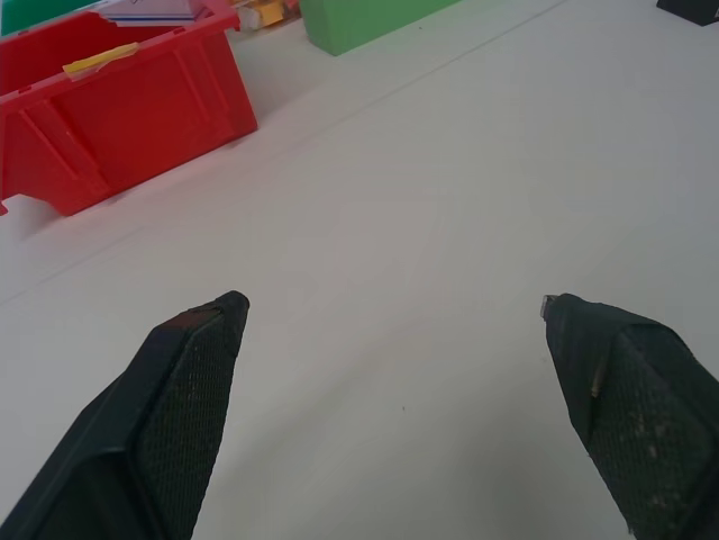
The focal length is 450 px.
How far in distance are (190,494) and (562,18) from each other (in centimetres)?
37.6

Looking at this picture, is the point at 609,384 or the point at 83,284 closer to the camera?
the point at 609,384

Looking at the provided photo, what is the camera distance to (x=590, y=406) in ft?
0.260

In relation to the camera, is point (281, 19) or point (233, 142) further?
point (281, 19)

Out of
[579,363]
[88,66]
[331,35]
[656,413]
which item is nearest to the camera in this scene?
[656,413]

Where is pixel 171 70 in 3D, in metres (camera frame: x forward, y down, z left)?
(0.256, -0.118, 0.110)

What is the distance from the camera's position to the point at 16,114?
0.235 m

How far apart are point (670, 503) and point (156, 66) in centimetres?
29.1

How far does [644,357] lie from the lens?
0.065 m

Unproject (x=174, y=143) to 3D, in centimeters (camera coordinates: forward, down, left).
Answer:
(28.9, -8.4, 12.1)

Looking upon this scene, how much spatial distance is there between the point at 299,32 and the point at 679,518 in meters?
0.448

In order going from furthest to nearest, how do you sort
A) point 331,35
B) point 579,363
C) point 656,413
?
1. point 331,35
2. point 579,363
3. point 656,413

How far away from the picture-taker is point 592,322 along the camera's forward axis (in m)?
0.078

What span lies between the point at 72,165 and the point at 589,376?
0.300m

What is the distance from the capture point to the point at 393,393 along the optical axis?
5.85 inches

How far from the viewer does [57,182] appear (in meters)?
0.272

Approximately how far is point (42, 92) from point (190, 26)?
0.286 ft

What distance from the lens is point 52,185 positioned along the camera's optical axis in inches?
10.71

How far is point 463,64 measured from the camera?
11.92 inches

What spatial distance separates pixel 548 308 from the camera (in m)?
0.096

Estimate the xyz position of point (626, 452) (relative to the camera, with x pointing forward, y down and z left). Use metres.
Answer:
(0.069, 0.029, -0.042)

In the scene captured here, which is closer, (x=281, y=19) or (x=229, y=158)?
(x=229, y=158)
